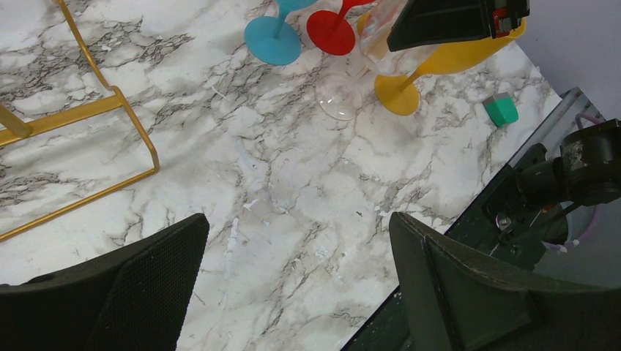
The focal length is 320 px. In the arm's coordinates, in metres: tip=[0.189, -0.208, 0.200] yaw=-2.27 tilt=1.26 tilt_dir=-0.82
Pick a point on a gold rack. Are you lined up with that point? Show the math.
Gold rack: at (20, 131)
Going straight down, the gripper lands at: (239, 262)
Error right in the picture ~ -0.177 m
Error up in the picture ~ 0.083 m
Picture right, in the arm's axes = (cos(yaw), sin(yaw)) = (cos(-2.27), sin(-2.27)) = (-0.644, -0.765)
Picture up, in the arm's axes = (-sin(yaw), cos(yaw)) = (0.765, -0.644)
Move = error right * picture right + error up * picture up = -0.177 * (-0.644, -0.765) + 0.083 * (0.765, -0.644) = (0.177, 0.082) m
New position = tip + move = (0.189, -0.208) + (0.177, 0.082) = (0.366, -0.126) m
Distance to move = sqrt(0.177**2 + 0.082**2) = 0.195 m
Lined up (within 0.02 m)? 0.195 >= 0.02, so no
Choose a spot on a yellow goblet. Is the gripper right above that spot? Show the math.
Yellow goblet: at (455, 56)
Going straight down, the gripper lands at: (239, 262)
Error right in the picture ~ 0.195 m
Error up in the picture ~ 0.207 m
Picture right, in the arm's axes = (cos(yaw), sin(yaw)) = (cos(-2.27), sin(-2.27)) = (-0.644, -0.765)
Picture up, in the arm's axes = (-sin(yaw), cos(yaw)) = (0.765, -0.644)
Move = error right * picture right + error up * picture up = 0.195 * (-0.644, -0.765) + 0.207 * (0.765, -0.644) = (0.033, -0.282) m
New position = tip + move = (0.189, -0.208) + (0.033, -0.282) = (0.222, -0.490) m
Distance to move = sqrt(0.033**2 + (-0.282)**2) = 0.284 m
Lined up (within 0.02 m)? 0.284 >= 0.02, so no
